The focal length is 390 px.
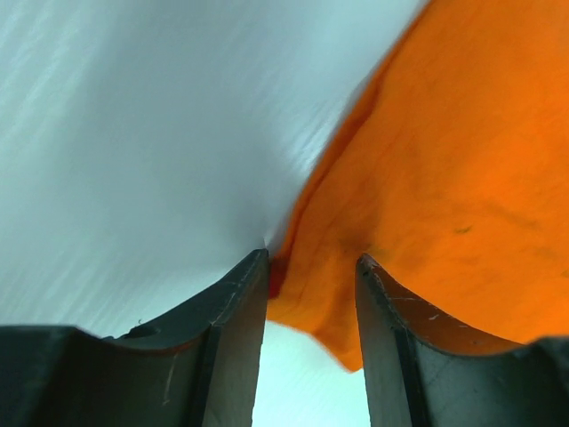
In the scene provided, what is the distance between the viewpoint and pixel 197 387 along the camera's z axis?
0.06m

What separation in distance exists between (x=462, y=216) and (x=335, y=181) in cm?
6.6

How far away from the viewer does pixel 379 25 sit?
12.7 cm

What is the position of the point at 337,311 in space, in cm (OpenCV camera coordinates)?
(2.4, 4.5, 17.5)

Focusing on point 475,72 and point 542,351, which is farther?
point 475,72

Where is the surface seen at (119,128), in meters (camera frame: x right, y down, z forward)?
(-0.051, -0.027, 0.123)

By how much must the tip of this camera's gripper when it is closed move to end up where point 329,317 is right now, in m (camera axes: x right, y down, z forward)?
(0.011, 0.028, 0.026)

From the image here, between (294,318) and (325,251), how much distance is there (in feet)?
0.12

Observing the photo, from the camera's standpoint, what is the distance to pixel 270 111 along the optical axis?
13.1cm

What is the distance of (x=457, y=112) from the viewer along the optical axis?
0.481 feet

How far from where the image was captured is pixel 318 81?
0.428ft

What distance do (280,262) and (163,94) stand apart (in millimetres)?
77

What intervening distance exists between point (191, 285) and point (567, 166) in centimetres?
17.7

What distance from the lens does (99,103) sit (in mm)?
119

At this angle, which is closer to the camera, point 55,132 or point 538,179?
point 55,132

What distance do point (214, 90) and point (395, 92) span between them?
0.211 feet

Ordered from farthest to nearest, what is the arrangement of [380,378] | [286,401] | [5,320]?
[286,401] > [5,320] > [380,378]

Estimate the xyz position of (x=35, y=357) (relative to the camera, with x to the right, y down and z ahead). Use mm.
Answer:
(-21, 12, 34)

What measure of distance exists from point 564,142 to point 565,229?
50 millimetres

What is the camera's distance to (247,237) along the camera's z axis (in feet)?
0.49

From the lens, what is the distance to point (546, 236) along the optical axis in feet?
0.61

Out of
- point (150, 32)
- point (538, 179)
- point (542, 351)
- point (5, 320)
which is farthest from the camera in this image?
point (538, 179)

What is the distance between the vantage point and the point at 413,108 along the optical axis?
0.14 metres

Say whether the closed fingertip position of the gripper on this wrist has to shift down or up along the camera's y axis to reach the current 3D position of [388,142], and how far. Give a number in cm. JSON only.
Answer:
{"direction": "up", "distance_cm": 4.6}

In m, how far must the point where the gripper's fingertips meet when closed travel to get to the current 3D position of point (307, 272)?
0.01

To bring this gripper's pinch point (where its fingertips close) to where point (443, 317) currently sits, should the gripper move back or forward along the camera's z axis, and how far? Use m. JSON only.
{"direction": "back", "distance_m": 0.065}

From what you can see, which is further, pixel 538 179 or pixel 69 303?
pixel 538 179
